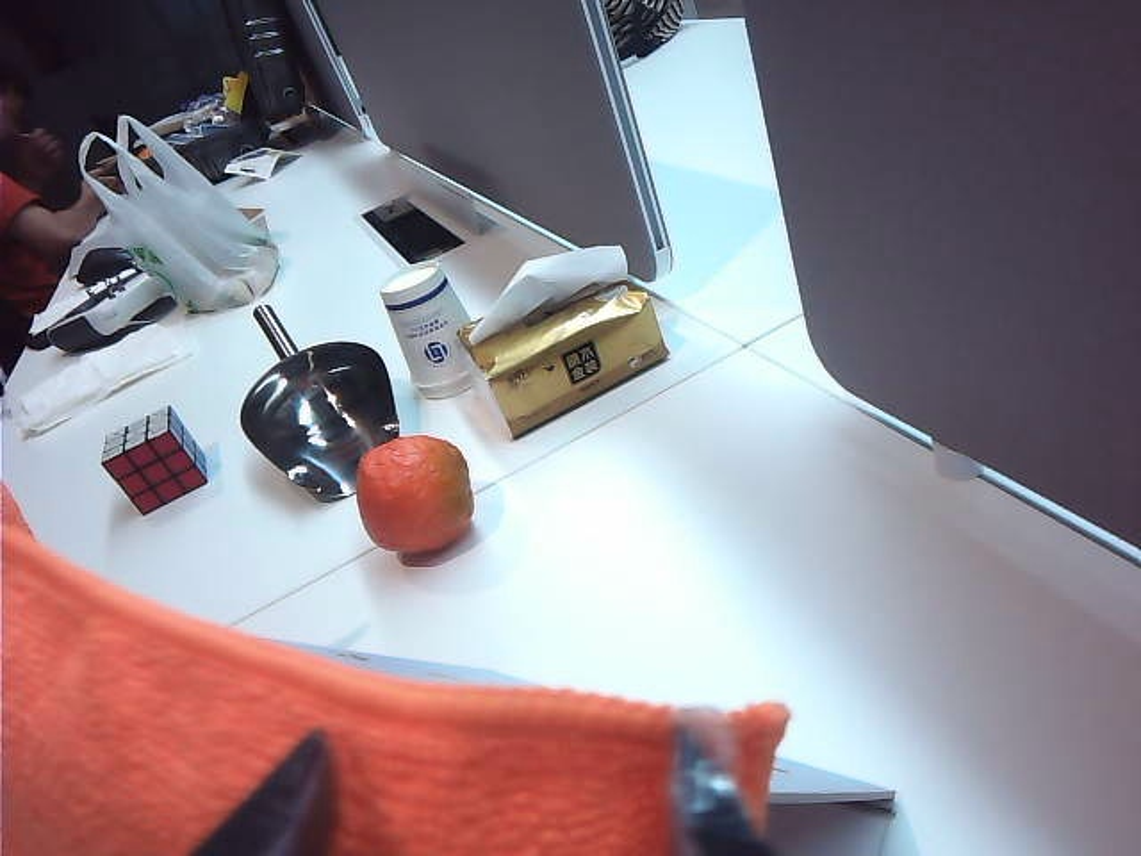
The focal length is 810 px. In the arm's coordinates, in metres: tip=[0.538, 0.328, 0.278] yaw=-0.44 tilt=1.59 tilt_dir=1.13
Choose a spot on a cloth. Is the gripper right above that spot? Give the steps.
Cloth: pixel (521, 776)
Going straight down, the gripper lands at: (512, 755)
Offset right in the picture ≈ 0.000 m
Offset up in the picture ≈ -0.001 m
Picture right, in the arm's axes = (cos(yaw), sin(yaw)) = (cos(-0.44), sin(-0.44)) = (0.905, -0.426)
Picture up, in the arm's axes = (-sin(yaw), cos(yaw)) = (0.426, 0.905)
Move = offset right × picture right + offset up × picture up = 0.000 × (0.905, -0.426) + (-0.001) × (0.426, 0.905) = (0.000, -0.001) m
New position = tip + move = (0.538, 0.328) + (0.000, -0.001) = (0.538, 0.327) m
Distance to move = √(0.000² + (-0.001)²) = 0.001 m
Lined up (within 0.02 m)? 0.001 < 0.02, so yes
